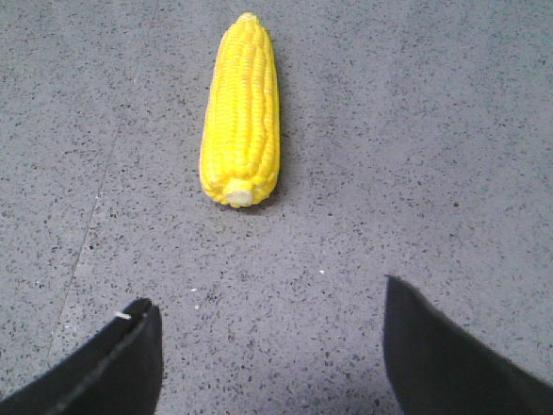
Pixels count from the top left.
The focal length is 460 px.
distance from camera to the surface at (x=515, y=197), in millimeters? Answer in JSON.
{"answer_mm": 312}
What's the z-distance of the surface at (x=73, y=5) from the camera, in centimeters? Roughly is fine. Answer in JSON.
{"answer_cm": 43}
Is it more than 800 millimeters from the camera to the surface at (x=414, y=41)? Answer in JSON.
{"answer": false}
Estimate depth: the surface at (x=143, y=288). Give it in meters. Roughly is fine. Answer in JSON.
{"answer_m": 0.27}
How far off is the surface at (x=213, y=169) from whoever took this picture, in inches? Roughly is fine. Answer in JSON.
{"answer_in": 11}
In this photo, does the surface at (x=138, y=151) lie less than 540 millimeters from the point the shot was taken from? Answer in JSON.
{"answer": true}
